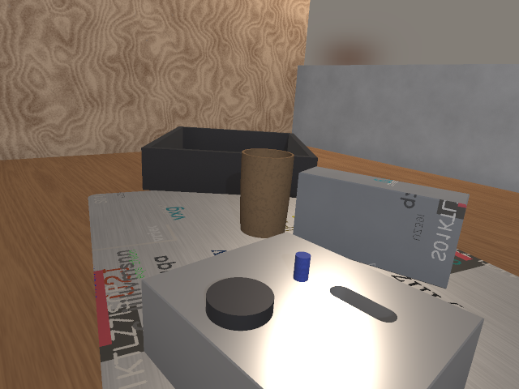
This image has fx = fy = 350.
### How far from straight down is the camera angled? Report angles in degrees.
73

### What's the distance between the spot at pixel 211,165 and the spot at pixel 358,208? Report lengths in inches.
8

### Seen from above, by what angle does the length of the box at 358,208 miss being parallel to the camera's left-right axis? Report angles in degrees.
33

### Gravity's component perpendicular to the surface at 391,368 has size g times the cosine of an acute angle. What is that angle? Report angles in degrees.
0

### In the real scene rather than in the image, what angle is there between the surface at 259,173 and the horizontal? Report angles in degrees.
89

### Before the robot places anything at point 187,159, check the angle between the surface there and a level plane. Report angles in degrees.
90

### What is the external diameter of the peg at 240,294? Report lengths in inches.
1

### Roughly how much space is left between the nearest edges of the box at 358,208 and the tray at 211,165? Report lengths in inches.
4

